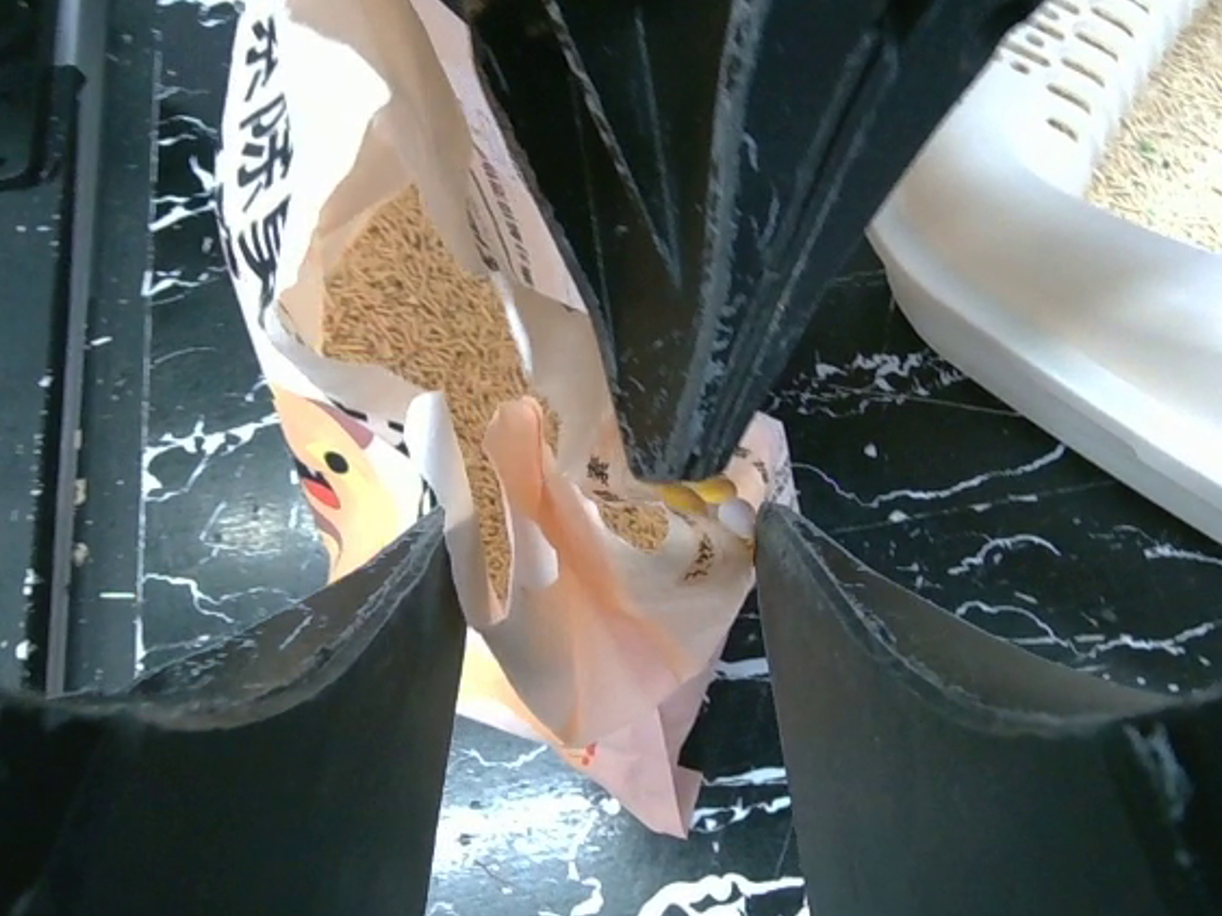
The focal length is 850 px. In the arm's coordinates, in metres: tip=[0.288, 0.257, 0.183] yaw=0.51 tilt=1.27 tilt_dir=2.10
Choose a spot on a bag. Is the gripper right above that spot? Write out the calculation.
Bag: pixel (417, 324)
Spot straight below the gripper: (617, 530)
Error right in the image: about -0.028 m
Error up in the image: about 0.025 m
Image right, in the arm's axes = (cos(yaw), sin(yaw)) = (cos(0.51), sin(0.51)) = (0.873, 0.488)
Image up, in the arm's axes = (-sin(yaw), cos(yaw)) = (-0.488, 0.873)
Move = error right * image right + error up * image up = -0.028 * (0.873, 0.488) + 0.025 * (-0.488, 0.873) = (-0.037, 0.008) m
Target = tip + move = (0.288, 0.257) + (-0.037, 0.008) = (0.251, 0.265) m
Length of the move = sqrt((-0.037)^2 + 0.008^2) = 0.038 m
Lined up (within 0.02 m)? 0.038 >= 0.02, so no
